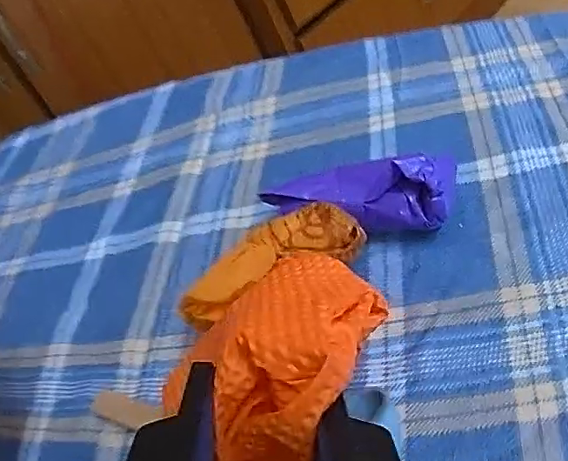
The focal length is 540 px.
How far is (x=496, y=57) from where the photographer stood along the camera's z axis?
26.1 centimetres

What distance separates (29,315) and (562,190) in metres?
0.261

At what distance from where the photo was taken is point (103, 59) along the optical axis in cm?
73.1

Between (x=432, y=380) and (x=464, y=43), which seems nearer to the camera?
(x=432, y=380)

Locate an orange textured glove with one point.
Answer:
(280, 340)

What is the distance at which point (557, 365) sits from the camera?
0.147 metres

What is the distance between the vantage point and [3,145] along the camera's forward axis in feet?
1.419

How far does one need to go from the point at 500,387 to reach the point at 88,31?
2.395 ft

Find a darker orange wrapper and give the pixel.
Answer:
(280, 245)

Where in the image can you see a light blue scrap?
(375, 410)

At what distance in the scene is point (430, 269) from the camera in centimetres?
19.1

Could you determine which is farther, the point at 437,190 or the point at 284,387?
the point at 437,190

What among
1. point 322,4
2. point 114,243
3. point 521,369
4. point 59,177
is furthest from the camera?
point 322,4

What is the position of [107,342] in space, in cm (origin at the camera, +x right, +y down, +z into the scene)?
(-7.8, 4.9, 22.6)

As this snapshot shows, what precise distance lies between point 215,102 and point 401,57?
0.388 ft

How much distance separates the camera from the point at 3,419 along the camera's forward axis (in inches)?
8.52

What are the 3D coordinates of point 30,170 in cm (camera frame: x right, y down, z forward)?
(-19.2, -4.6, 37.4)

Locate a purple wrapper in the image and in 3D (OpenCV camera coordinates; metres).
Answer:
[385, 189], at (0.037, -0.015, 0.194)

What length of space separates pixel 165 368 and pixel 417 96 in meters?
0.178

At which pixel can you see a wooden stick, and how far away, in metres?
(123, 408), 0.187 metres

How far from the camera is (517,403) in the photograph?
0.477 feet

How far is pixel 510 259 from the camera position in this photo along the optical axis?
0.590 ft
